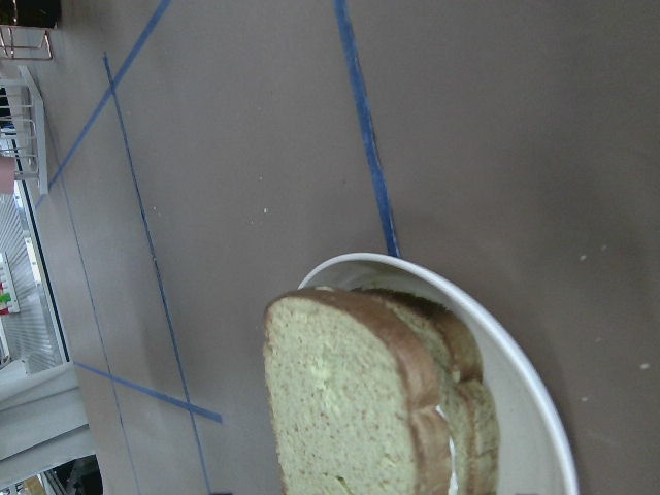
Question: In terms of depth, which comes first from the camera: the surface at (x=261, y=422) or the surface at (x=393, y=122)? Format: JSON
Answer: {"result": "surface at (x=393, y=122)"}

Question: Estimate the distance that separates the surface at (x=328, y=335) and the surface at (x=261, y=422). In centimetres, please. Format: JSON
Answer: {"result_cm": 25.6}

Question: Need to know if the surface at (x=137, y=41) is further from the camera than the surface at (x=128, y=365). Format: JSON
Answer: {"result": false}

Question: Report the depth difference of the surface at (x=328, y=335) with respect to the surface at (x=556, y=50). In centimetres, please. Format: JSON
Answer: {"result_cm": 4.8}

